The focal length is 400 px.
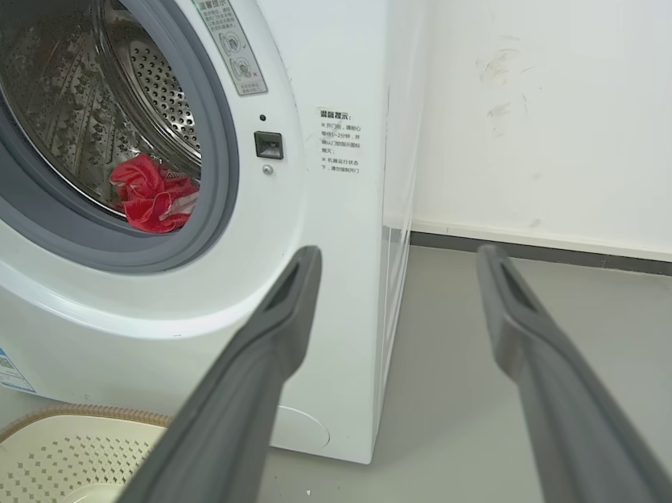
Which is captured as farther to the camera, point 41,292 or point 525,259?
point 525,259

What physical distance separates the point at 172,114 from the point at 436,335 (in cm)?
68.0

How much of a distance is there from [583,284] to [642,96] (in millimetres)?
439

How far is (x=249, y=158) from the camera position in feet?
1.144

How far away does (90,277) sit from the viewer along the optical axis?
50.0 centimetres

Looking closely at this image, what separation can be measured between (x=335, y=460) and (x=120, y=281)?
0.386 m

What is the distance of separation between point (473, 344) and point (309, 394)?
0.405 meters

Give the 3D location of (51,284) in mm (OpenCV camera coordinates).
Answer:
(-344, 39, 524)

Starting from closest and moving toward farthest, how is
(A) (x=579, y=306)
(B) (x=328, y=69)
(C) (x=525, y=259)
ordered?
(B) (x=328, y=69) < (A) (x=579, y=306) < (C) (x=525, y=259)

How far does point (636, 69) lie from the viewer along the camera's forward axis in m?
0.675

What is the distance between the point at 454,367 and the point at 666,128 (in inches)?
26.07

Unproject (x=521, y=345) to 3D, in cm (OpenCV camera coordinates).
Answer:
(3.8, 2.0, 7.8)

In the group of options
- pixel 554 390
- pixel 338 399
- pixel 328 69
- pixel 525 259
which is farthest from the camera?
pixel 525 259

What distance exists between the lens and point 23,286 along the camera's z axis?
52.5 centimetres

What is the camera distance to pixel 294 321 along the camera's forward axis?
0.089 meters

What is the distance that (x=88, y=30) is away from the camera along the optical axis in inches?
28.00

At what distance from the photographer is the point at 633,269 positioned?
35.67 inches

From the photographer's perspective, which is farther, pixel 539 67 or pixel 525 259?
pixel 525 259

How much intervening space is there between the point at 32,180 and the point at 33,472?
1.185ft

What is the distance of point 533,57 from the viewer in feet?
2.366

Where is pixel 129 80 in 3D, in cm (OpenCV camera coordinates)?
(-38.9, -32.6, 78.8)

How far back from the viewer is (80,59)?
2.302 ft

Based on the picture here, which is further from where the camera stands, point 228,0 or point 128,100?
point 128,100
